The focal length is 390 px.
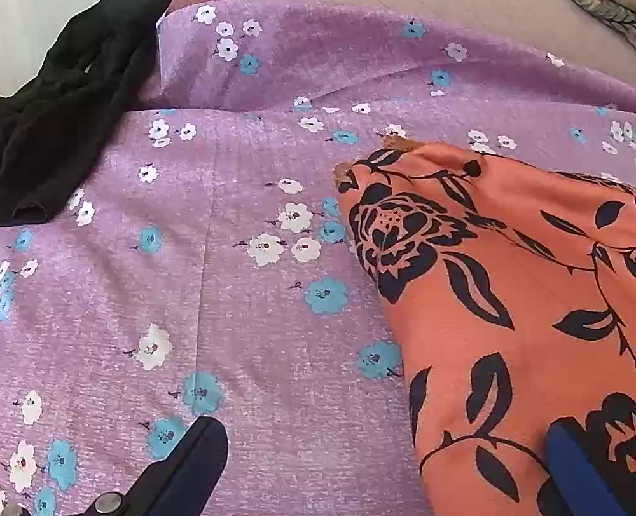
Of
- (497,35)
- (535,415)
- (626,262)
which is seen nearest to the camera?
(535,415)

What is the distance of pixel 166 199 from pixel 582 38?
497 millimetres

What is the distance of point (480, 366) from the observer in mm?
112

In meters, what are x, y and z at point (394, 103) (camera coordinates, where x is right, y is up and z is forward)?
(0.069, 0.154, 0.357)

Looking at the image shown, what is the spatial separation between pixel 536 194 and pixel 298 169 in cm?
17.3

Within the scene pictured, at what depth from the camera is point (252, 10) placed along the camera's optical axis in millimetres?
341

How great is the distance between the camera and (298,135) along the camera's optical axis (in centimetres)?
32.5

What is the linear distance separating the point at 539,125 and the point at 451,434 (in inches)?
14.06

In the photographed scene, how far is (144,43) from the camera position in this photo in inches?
15.17

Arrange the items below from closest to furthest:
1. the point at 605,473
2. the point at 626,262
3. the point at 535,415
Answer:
the point at 605,473 → the point at 535,415 → the point at 626,262

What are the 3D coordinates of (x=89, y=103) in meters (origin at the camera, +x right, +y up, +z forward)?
(-0.247, 0.170, 0.342)

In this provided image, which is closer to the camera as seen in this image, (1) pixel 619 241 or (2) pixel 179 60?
(1) pixel 619 241

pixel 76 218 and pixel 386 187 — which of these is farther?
pixel 76 218

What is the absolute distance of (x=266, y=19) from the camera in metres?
0.34

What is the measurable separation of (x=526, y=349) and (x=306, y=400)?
96 mm

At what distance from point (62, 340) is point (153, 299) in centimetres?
6.6

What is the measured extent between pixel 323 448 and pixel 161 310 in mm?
120

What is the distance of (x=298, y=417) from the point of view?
0.16 meters

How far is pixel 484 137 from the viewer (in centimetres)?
32.6

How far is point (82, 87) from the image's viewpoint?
34.3 cm

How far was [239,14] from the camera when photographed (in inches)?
13.56

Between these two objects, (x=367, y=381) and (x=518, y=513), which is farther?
(x=367, y=381)

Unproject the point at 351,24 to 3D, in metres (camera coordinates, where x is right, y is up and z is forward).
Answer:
(0.024, 0.241, 0.349)
